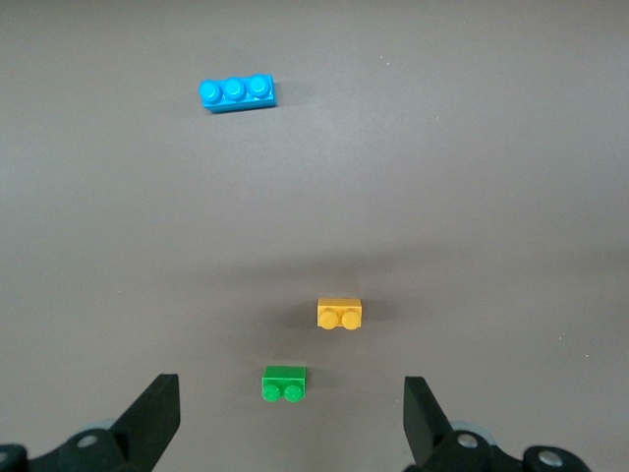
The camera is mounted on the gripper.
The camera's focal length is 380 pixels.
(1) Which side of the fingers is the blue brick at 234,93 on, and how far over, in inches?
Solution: Left 3.9 in.
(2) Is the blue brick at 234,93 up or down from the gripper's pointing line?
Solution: Up.
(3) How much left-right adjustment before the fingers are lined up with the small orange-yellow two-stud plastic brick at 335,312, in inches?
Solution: Right 1.4 in.
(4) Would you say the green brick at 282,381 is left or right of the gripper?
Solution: Left.
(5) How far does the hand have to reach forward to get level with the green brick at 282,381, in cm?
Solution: 38.3 cm.
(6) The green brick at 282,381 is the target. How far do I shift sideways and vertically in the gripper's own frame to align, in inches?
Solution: Left 1.7 in and down 7.1 in.
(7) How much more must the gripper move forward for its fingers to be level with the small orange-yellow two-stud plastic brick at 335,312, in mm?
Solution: 372 mm.
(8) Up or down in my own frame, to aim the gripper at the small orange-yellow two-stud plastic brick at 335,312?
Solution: Down.
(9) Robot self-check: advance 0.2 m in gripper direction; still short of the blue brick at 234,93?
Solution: Yes.
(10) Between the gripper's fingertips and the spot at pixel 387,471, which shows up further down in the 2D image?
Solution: The spot at pixel 387,471.
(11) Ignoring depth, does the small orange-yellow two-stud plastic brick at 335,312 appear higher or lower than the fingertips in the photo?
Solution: Higher.
